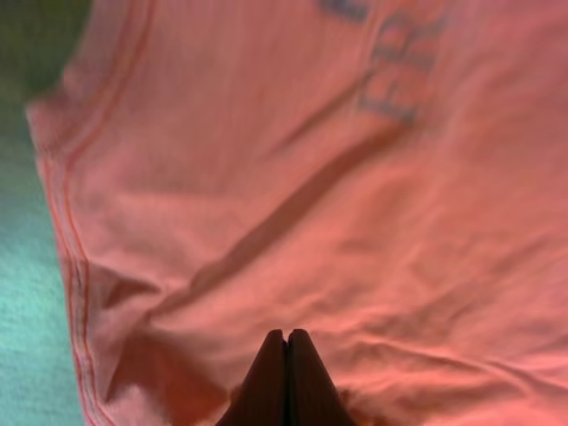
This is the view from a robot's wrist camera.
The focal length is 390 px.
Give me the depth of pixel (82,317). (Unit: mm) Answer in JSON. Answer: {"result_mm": 183}
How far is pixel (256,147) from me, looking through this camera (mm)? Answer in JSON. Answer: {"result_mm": 154}
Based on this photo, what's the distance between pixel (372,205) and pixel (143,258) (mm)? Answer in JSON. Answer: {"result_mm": 102}
